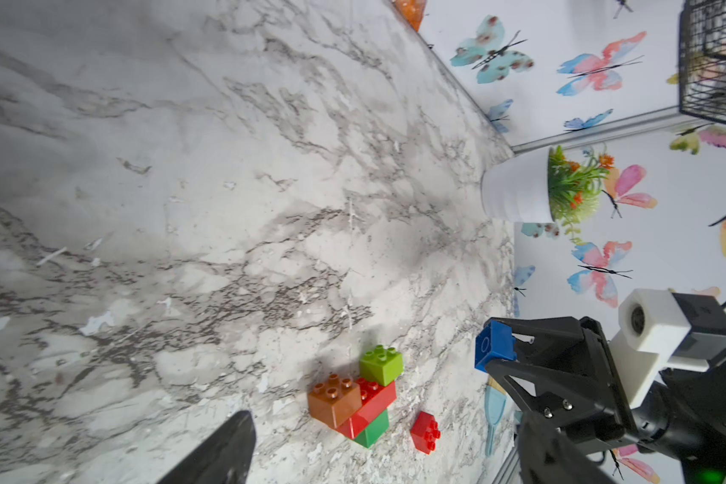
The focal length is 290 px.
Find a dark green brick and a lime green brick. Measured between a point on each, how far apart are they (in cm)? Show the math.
Dark green brick: pixel (372, 431), depth: about 25.7 cm
Lime green brick: pixel (381, 363), depth: about 27.4 cm
Offset in the image plane: about 5.1 cm
Depth offset = 27.4 - 25.7 = 1.7 cm
Straight-line distance = sqrt(offset in the image plane^2 + depth offset^2) = sqrt(5.1^2 + 1.7^2) = 5.4 cm
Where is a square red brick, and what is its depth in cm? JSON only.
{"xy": [426, 431], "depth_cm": 35.8}
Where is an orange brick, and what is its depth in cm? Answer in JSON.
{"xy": [333, 400], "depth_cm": 22.7}
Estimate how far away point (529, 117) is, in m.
0.629
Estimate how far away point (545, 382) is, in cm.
20.9
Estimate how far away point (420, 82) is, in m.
0.385
